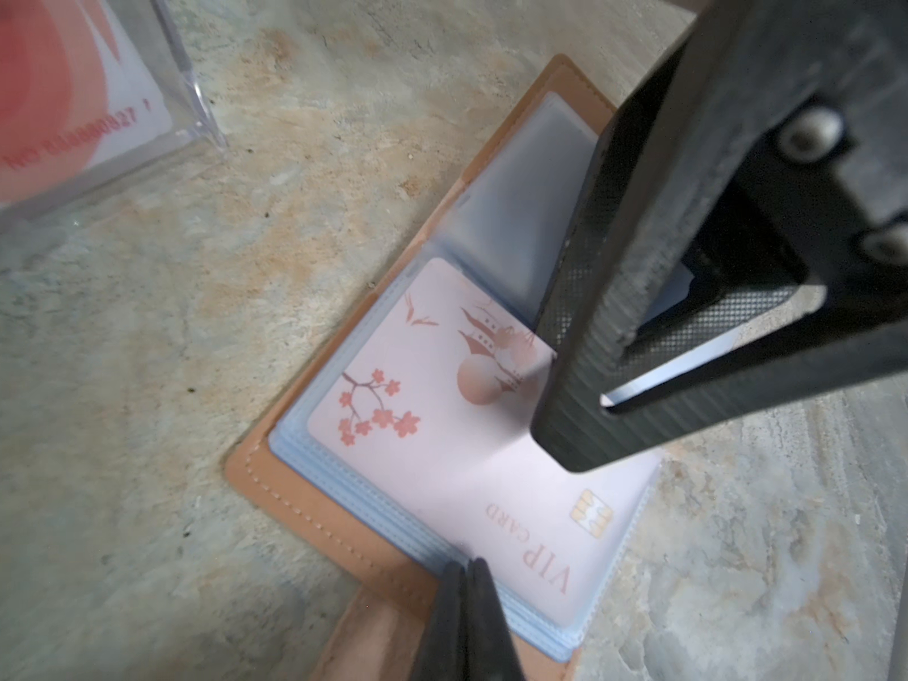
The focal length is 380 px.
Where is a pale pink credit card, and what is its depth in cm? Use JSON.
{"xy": [424, 412], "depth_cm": 10.0}
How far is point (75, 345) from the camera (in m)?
0.080
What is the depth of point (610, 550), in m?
0.113
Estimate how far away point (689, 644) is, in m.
0.118
